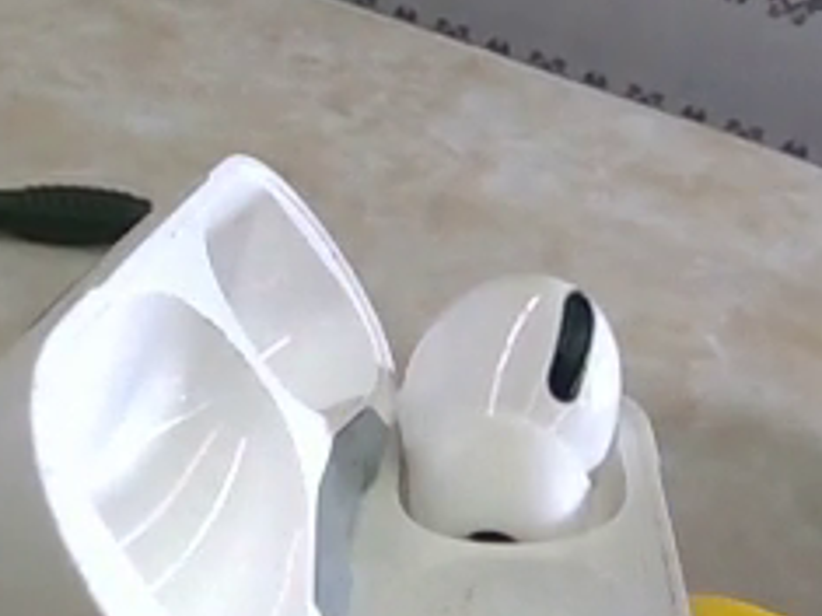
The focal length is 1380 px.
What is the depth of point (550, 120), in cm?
65.6
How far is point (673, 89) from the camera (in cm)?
78.2
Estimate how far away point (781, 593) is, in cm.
40.6
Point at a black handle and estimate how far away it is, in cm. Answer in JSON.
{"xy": [54, 225], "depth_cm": 46.9}
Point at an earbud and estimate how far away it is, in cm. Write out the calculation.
Location: (512, 400)
Endpoints: (400, 409), (617, 409)
Size in pixels = 617 − 400 = 217 px
Real size ≈ 1.5 cm
Distance from the camera = focal length × real size ÷ size in pixels = 1380 × 1.5 ÷ 217 = 9.5 cm
